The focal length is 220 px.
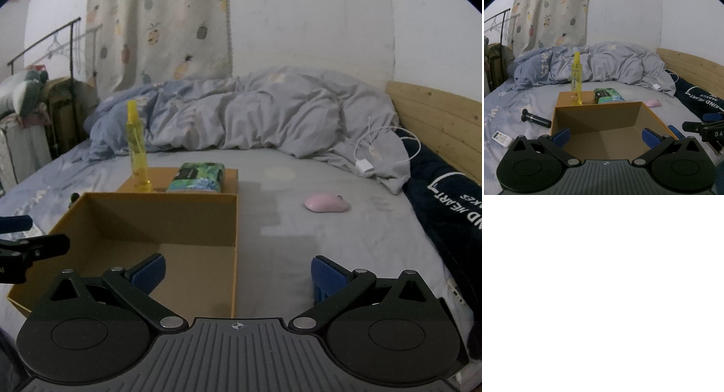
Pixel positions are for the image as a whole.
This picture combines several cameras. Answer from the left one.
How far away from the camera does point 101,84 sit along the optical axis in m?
1.25

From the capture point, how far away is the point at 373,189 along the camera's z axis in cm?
62.7

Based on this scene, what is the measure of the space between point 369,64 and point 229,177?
1.24m

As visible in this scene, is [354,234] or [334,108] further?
[334,108]

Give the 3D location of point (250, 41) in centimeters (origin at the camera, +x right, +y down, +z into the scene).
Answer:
(6.9, -94.0, 107.7)

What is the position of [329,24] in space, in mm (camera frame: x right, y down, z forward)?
(542, -1053, 951)

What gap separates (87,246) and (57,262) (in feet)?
0.30

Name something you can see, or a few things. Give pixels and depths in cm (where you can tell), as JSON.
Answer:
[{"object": "pink mouse", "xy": [326, 202], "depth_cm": 51.3}, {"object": "wooden headboard", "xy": [437, 117]}, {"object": "dark pillow", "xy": [445, 193]}, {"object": "clothes rack", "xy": [72, 56], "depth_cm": 99.0}]

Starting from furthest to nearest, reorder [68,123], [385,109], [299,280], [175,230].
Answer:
[68,123] → [385,109] → [175,230] → [299,280]

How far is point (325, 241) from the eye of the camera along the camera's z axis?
42.9cm

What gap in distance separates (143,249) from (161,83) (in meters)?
1.15

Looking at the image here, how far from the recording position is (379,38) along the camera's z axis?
36.31 inches

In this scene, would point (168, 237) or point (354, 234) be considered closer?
point (168, 237)

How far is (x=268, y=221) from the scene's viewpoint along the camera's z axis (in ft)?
1.60

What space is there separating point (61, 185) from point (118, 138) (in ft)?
1.04

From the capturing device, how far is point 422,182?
0.55 m

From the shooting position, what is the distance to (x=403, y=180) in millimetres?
603

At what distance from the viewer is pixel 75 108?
1.21 metres
